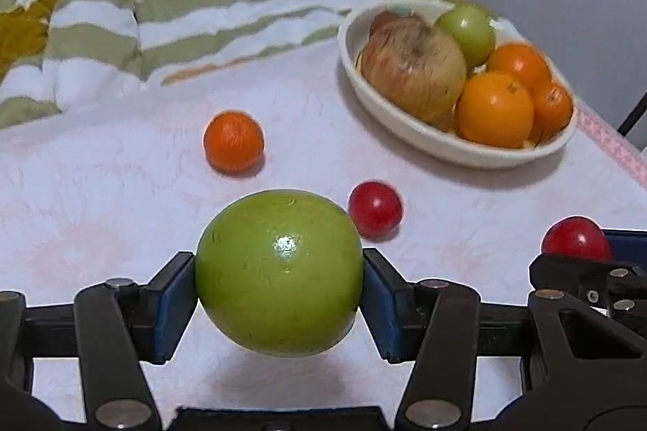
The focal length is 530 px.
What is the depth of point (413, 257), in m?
0.29
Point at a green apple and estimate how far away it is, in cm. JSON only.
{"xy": [280, 264], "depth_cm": 13.0}
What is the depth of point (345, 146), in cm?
35.1
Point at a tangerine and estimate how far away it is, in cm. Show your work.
Position in the image: (234, 137)
Endpoints: (233, 110), (233, 172)
Span in pixels = 172 - 110 = 62 px
Physical span ≈ 3.6 cm
Distance from the camera = focal length × physical span / span in pixels = 530 × 3.6 / 62 = 30.8 cm
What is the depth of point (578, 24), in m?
0.81
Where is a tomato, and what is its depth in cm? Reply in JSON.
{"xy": [574, 236], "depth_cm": 18.8}
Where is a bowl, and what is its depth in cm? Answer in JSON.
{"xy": [445, 146], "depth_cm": 32.1}
